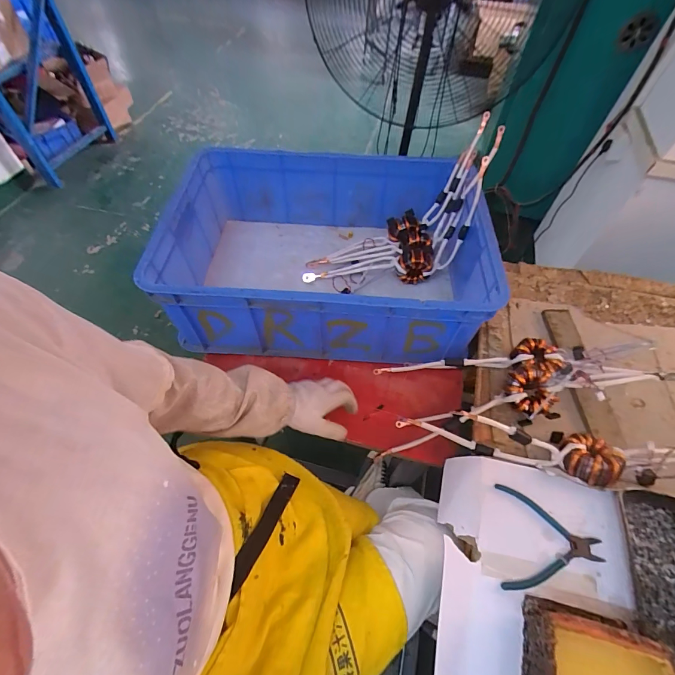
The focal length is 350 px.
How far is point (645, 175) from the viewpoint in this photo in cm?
104.7

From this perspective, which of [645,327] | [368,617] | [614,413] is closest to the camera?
[368,617]

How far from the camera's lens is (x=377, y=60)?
1239 mm

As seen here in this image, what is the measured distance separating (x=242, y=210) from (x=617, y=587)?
0.997 metres

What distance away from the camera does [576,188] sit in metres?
1.388

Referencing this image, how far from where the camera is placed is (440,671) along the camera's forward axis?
404 mm

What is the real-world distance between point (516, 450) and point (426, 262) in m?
0.404

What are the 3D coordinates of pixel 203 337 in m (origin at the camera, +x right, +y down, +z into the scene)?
(-0.263, -0.001, 0.688)

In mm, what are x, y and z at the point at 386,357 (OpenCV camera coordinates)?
(99, 40, 709)

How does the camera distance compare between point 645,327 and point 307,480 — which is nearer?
point 307,480

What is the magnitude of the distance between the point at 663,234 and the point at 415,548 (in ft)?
4.545

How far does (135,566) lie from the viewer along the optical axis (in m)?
0.235

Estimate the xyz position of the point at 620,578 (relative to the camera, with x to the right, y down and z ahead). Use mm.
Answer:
(369, 314, 459)

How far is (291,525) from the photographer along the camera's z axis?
0.470 meters

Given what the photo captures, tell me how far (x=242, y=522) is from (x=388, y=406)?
0.338m

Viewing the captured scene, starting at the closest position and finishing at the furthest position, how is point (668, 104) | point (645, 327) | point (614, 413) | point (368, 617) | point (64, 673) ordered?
point (64, 673), point (368, 617), point (614, 413), point (645, 327), point (668, 104)

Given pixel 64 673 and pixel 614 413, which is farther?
pixel 614 413

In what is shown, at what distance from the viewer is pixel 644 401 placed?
630 millimetres

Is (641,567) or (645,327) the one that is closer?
(641,567)

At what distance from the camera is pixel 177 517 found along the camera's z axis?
0.272m

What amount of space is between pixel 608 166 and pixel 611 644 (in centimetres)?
142.2

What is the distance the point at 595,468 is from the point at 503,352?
9.57 inches

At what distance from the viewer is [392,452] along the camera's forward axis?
0.612 meters
